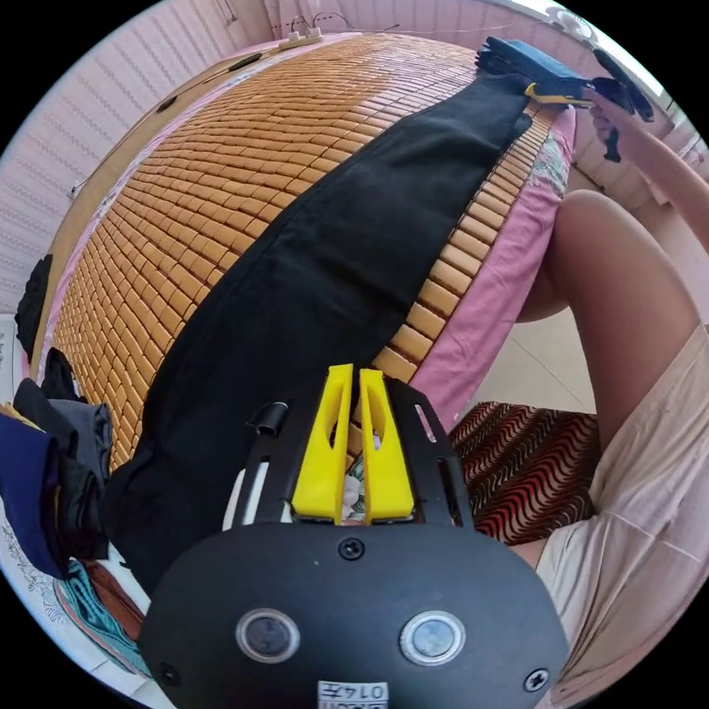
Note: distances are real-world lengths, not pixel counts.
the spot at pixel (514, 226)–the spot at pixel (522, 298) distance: 9.0 cm.
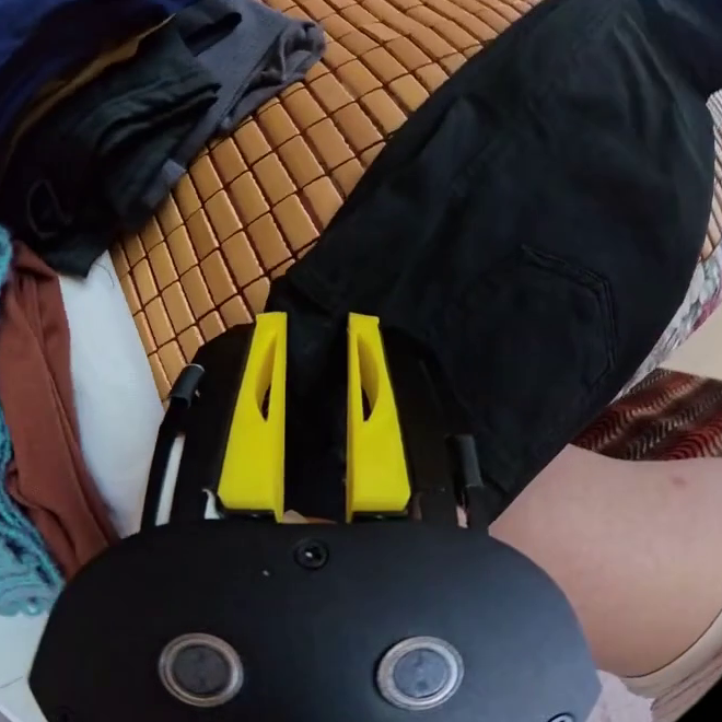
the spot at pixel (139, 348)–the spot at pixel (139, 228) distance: 11.2 cm.
